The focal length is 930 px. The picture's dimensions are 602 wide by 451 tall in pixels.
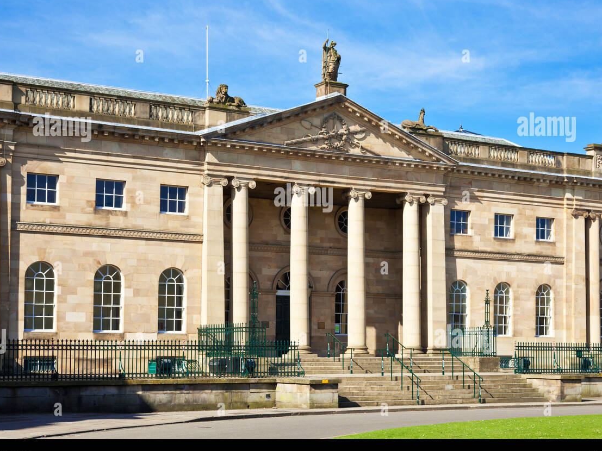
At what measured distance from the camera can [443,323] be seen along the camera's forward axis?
139ft

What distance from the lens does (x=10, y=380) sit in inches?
1031

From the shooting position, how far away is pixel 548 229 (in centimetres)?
4750

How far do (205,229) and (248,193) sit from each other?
160 inches

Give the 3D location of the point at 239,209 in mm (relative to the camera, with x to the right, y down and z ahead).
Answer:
(-2534, -656, 38162)

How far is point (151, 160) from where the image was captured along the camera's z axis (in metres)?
37.4

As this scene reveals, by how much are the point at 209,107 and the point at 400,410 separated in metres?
15.2

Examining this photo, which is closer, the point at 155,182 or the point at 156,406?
the point at 156,406

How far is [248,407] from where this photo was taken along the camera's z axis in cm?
2878

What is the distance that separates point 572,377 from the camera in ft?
112

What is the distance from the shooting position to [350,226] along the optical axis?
4065 cm

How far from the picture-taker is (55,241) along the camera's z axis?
3537cm

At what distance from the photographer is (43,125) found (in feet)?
114

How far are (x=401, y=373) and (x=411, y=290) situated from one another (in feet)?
29.3

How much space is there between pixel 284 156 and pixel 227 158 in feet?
8.38

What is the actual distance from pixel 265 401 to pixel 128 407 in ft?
14.7

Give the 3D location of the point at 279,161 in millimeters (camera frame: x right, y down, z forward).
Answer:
(-891, -2685, 39216)

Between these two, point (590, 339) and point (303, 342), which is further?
point (590, 339)

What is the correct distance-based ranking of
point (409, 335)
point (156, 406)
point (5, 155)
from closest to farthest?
point (156, 406), point (5, 155), point (409, 335)

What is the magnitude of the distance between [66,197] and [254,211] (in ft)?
29.5

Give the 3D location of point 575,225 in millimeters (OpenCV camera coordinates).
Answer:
(14003, 14, 47557)
